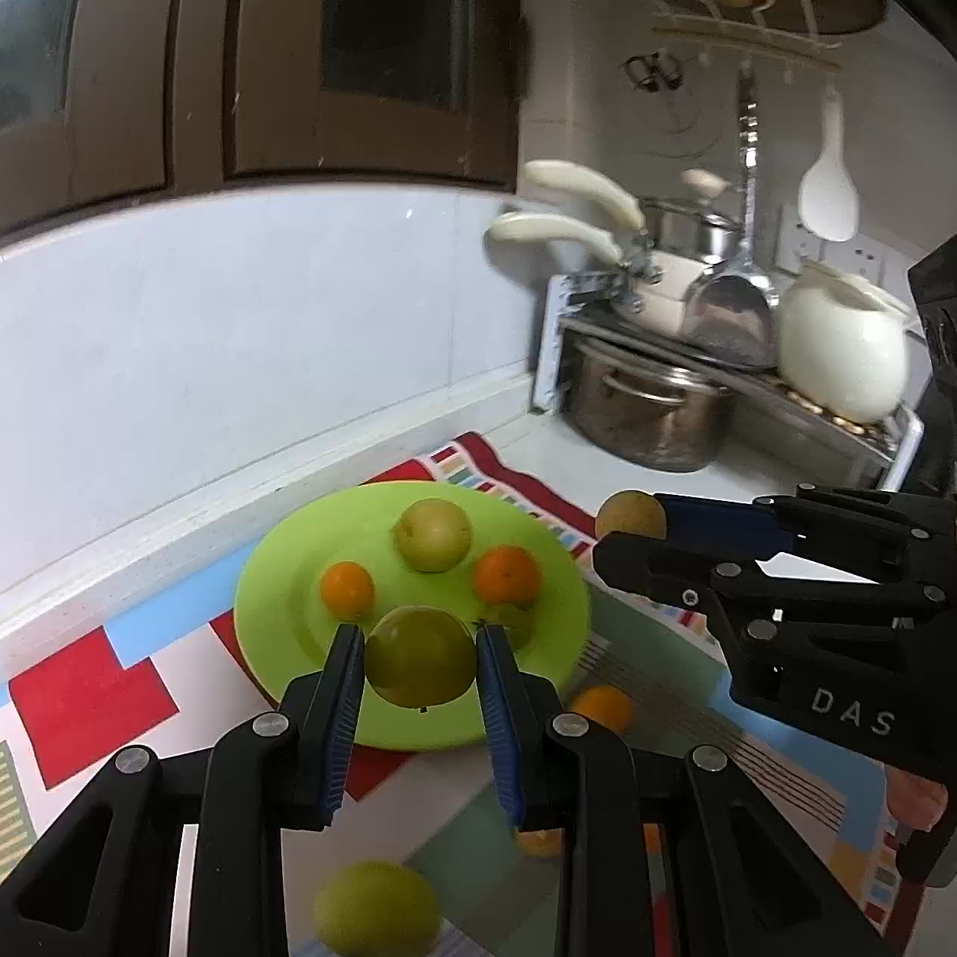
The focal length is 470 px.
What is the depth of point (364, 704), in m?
0.227
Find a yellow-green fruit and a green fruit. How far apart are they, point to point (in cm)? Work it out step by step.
Yellow-green fruit: at (433, 534), depth ≈ 29.4 cm
Green fruit: at (422, 666), depth ≈ 10.9 cm
Gap in the image plane ≈ 2.6 cm
Depth gap = 29.4 - 10.9 = 18.5 cm
Straight-line distance = sqrt(gap in the image plane^2 + depth gap^2) = sqrt(2.6^2 + 18.5^2) = 18.7 cm
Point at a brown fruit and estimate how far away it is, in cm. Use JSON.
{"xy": [629, 515], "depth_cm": 14.7}
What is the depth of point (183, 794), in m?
0.061
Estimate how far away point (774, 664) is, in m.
0.070
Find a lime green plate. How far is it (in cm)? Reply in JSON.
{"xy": [273, 603], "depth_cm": 27.5}
